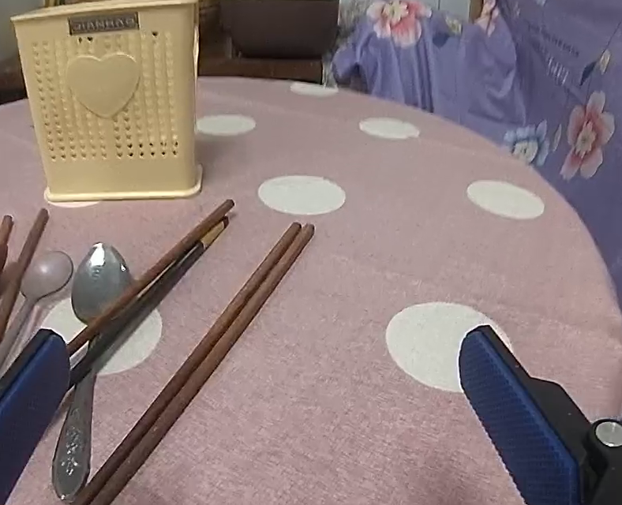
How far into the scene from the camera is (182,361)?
228mm

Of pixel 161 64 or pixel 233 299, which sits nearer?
pixel 233 299

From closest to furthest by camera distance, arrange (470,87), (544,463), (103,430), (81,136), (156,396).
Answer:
1. (544,463)
2. (103,430)
3. (156,396)
4. (81,136)
5. (470,87)

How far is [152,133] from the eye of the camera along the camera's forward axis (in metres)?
0.343

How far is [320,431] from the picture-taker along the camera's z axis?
7.76 inches

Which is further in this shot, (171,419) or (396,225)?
(396,225)

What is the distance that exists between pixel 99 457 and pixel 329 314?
0.142 metres

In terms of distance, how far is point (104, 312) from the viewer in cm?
23.8

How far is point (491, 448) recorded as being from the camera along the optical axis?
189 millimetres

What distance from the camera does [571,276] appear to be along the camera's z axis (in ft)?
0.977

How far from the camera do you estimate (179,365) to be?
0.740 feet

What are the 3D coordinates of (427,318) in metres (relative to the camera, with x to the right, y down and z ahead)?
(0.065, 0.037, 0.264)

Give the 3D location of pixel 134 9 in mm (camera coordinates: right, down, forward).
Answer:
(-119, -164, 284)

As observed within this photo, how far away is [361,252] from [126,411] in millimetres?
180

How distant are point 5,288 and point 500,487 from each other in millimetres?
287

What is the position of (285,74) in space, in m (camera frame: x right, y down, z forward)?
(-0.046, -0.338, 0.881)

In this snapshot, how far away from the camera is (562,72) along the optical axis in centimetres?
80.6

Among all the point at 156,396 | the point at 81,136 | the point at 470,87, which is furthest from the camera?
the point at 470,87

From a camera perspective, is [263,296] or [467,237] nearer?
[263,296]

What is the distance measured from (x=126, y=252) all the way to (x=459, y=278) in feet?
0.703

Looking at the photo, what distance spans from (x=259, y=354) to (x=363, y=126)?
367 mm

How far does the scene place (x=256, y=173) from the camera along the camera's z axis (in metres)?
0.415

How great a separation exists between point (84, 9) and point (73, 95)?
65mm
